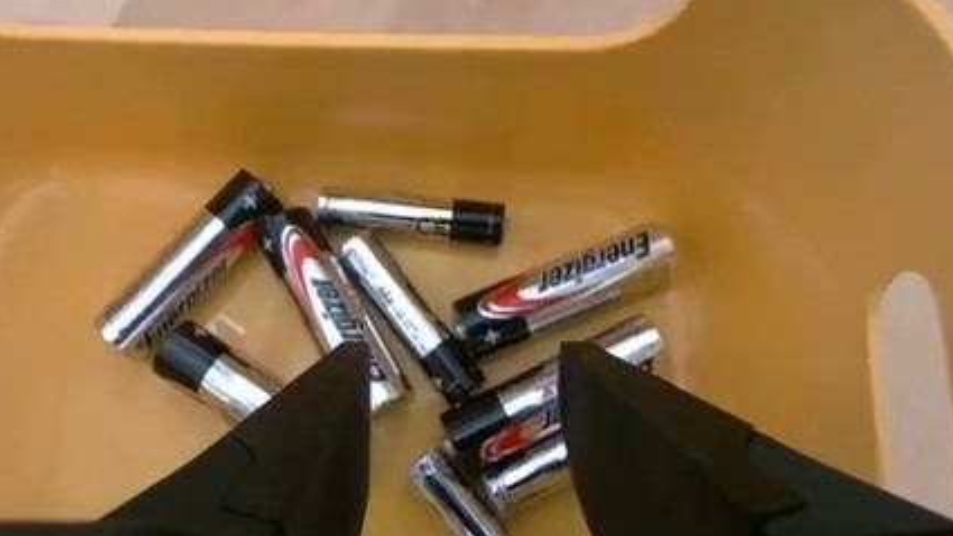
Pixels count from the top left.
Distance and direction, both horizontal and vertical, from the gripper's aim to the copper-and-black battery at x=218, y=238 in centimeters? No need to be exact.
5 to the left, then 0 up
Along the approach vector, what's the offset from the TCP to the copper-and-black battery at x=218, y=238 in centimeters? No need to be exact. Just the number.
6
